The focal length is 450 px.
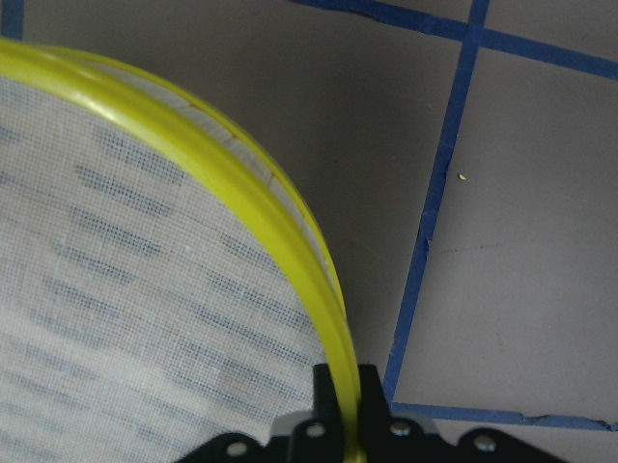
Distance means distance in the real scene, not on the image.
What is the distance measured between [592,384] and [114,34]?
1.242ft

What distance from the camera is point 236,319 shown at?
15.0 centimetres

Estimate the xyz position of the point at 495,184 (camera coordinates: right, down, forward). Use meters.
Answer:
(0.112, -0.029, 0.273)

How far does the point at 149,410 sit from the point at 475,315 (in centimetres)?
21.3

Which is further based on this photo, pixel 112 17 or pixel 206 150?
pixel 112 17

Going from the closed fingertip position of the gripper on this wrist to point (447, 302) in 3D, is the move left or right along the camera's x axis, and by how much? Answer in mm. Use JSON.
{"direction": "right", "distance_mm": 76}

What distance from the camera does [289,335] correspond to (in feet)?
0.49

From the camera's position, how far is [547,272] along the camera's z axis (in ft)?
0.96

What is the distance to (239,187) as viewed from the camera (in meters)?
0.10

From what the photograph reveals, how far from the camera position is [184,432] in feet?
0.54

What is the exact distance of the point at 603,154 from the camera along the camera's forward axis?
0.910 ft

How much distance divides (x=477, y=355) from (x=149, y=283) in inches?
9.29

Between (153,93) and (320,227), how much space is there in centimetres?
16.7

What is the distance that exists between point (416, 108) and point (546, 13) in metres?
0.09

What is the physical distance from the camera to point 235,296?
14.7 centimetres

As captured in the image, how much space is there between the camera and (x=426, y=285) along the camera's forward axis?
0.28 m

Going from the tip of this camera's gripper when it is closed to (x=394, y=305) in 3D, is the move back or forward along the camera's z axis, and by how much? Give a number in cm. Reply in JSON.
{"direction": "forward", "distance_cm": 12.5}

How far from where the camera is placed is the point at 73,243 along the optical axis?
0.462ft

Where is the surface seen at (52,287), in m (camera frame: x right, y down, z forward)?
(-0.084, 0.018, 0.146)

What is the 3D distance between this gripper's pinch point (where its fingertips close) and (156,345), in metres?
0.07

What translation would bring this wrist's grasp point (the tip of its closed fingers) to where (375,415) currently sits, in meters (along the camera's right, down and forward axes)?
(0.006, -0.007, -0.037)

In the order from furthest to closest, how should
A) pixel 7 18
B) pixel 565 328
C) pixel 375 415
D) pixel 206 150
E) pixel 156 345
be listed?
pixel 565 328 > pixel 7 18 > pixel 156 345 > pixel 375 415 > pixel 206 150

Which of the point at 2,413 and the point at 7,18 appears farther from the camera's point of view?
the point at 7,18

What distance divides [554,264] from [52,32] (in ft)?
1.05

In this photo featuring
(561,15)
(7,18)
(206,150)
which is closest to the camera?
(206,150)

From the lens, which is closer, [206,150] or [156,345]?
[206,150]

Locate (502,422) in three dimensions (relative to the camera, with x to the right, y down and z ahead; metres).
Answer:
(0.136, 0.136, 0.318)
